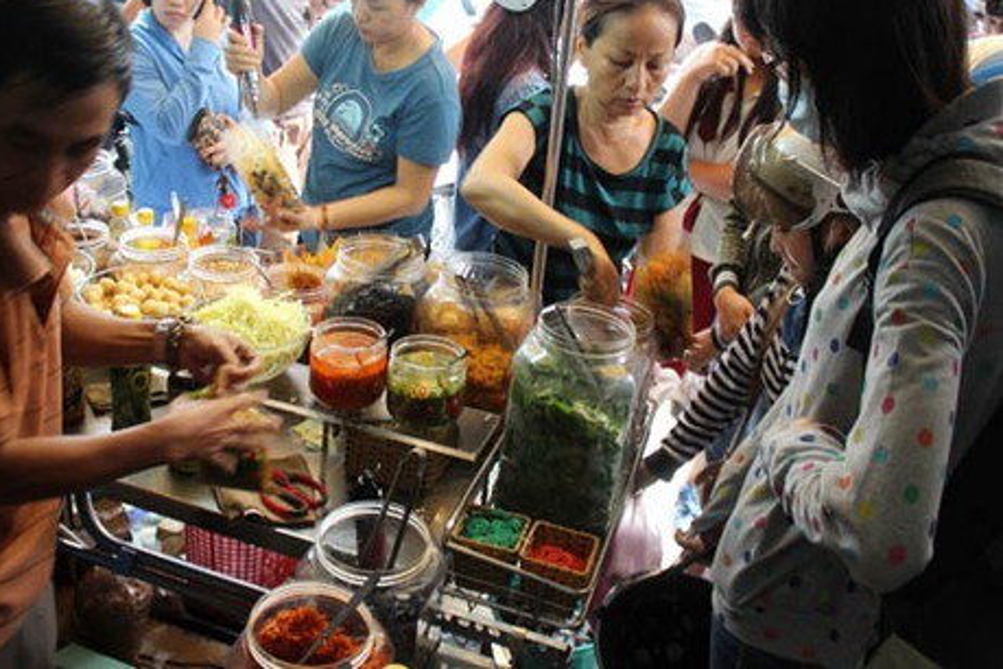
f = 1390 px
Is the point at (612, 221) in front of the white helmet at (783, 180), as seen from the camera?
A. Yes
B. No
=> B. No
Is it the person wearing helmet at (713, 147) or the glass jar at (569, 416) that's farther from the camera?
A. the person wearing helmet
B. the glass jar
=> A. the person wearing helmet
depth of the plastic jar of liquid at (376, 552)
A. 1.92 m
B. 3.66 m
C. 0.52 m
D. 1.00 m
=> A. 1.92 m
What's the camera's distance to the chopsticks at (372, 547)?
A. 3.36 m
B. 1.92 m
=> B. 1.92 m
